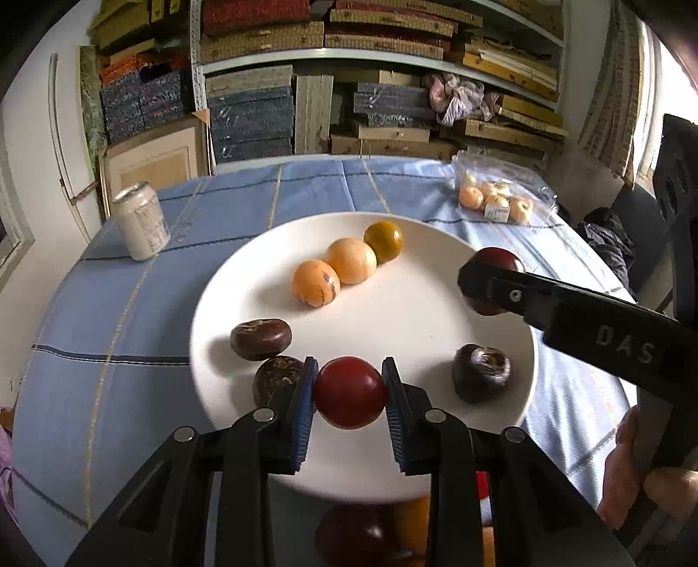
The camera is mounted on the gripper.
The spot at 180,416 to the spot at 229,189, how far in inches? Digits only. Answer: 14.6
If I'm looking through this camera, how far away is the spot at 321,190 in inches? Digits only. Answer: 15.3
Which would the camera see as farther away: the spot at 178,471 or the spot at 420,184? Answer: spot at 420,184
Determine the distance from the spot at 402,437 to the spot at 420,184. Measure in inches. Digits only. Answer: 16.9
how far behind the spot at 176,416, depth-wise, is the spot at 229,189 in inches? Digits only. Answer: 9.6
how far the spot at 176,416 from the spot at 178,471
Measure in inches. Digits only. Answer: 5.4
Which of these is closer to the viewer: the spot at 402,437 or the spot at 180,416? Answer: spot at 402,437
